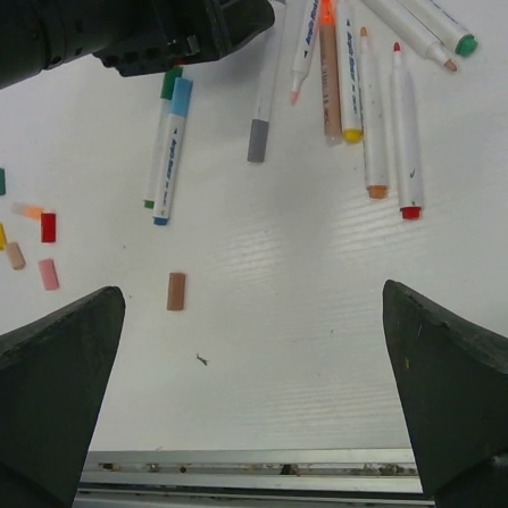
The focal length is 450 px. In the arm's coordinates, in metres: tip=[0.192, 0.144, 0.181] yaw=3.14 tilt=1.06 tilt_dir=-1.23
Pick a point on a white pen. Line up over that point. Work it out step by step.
White pen: at (268, 76)
Going straight down, the gripper lands at: (390, 287)
Offset right in the image ≈ -0.081 m
Offset up in the image ≈ 0.157 m
Image right, in the arm's axes = (cos(yaw), sin(yaw)) = (cos(3.14), sin(3.14)) = (-1.000, 0.002)
Image up, in the arm's axes = (-sin(yaw), cos(yaw)) = (-0.002, -1.000)
Move = offset right × image right + offset up × image up = -0.081 × (-1.000, 0.002) + 0.157 × (-0.002, -1.000) = (0.081, -0.157) m
Goal = tip + move = (0.192, 0.144) + (0.081, -0.157) = (0.273, -0.013) m
Distance to move = √(0.081² + (-0.157)²) = 0.177 m
Lined up before moving (within 0.02 m)? 0.177 ≥ 0.02, so no
